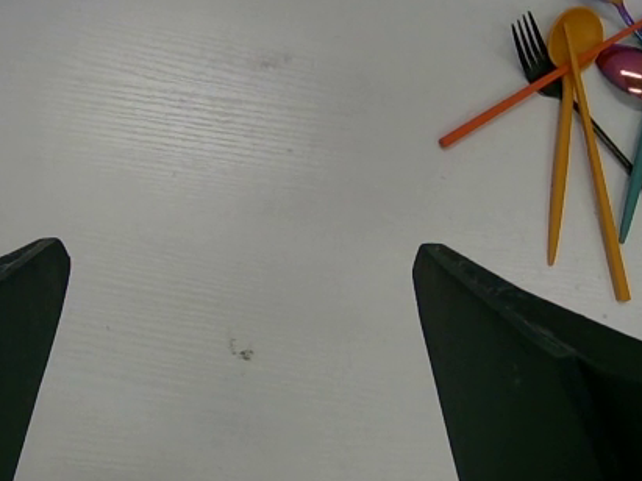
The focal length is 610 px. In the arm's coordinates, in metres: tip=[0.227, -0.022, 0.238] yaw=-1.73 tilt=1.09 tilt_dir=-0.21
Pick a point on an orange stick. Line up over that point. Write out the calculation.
Orange stick: pixel (586, 58)
Spot straight below the gripper: (219, 287)
Offset right in the picture ≈ 0.242 m
Offset up in the picture ≈ 0.152 m
Picture right, in the arm's axes = (cos(yaw), sin(yaw)) = (cos(-1.73), sin(-1.73)) = (-0.159, -0.987)
Picture up, in the arm's axes = (-sin(yaw), cos(yaw)) = (0.987, -0.159)
Move = offset right * picture right + offset up * picture up = 0.242 * (-0.159, -0.987) + 0.152 * (0.987, -0.159) = (0.112, -0.263) m
Goal = tip + move = (0.227, -0.022) + (0.112, -0.263) = (0.339, -0.285) m
Length of the move = sqrt(0.112^2 + (-0.263)^2) = 0.286 m
Lined up before moving (within 0.02 m)? 0.286 >= 0.02, so no
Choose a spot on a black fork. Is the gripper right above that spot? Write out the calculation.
Black fork: pixel (530, 46)
Spot straight below the gripper: (219, 287)
Offset right in the picture ≈ 0.208 m
Offset up in the picture ≈ 0.163 m
Picture right, in the arm's axes = (cos(yaw), sin(yaw)) = (cos(-1.73), sin(-1.73)) = (-0.159, -0.987)
Picture up, in the arm's axes = (-sin(yaw), cos(yaw)) = (0.987, -0.159)
Move = offset right * picture right + offset up * picture up = 0.208 * (-0.159, -0.987) + 0.163 * (0.987, -0.159) = (0.128, -0.231) m
Goal = tip + move = (0.227, -0.022) + (0.128, -0.231) = (0.355, -0.253) m
Length of the move = sqrt(0.128^2 + (-0.231)^2) = 0.264 m
Lined up (within 0.02 m)? 0.264 >= 0.02, so no
